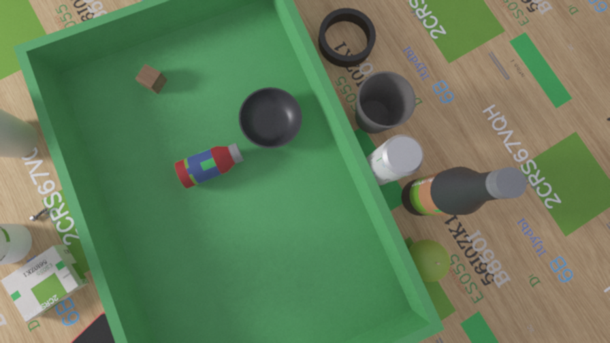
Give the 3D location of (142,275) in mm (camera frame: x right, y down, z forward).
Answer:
(-248, 159, 509)

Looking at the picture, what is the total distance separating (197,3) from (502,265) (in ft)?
2.105

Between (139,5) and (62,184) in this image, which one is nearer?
(62,184)

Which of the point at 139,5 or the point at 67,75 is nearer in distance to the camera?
the point at 139,5

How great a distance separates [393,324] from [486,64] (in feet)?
1.522

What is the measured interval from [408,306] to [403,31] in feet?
1.516

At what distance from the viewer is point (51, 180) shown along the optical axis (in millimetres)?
526

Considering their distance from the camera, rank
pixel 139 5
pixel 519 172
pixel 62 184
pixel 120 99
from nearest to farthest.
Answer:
pixel 519 172 → pixel 62 184 → pixel 139 5 → pixel 120 99

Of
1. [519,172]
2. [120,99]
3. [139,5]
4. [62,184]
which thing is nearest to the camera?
[519,172]

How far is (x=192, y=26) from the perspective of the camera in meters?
0.568

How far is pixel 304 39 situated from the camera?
496 mm

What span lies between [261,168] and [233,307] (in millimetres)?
219

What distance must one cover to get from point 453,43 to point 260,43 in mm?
338

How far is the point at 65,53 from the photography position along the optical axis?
1.676 ft

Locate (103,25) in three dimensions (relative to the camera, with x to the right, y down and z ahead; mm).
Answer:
(-297, -215, 489)

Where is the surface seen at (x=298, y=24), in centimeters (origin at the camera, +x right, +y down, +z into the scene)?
(-1.0, -22.0, 49.9)

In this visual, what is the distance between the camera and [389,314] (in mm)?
516

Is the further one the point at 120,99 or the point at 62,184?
the point at 120,99

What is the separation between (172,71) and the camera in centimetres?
55.6

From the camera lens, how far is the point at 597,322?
0.530 metres

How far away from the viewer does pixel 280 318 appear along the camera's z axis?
0.508m

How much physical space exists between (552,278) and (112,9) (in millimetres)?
857

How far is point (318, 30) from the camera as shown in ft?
1.903
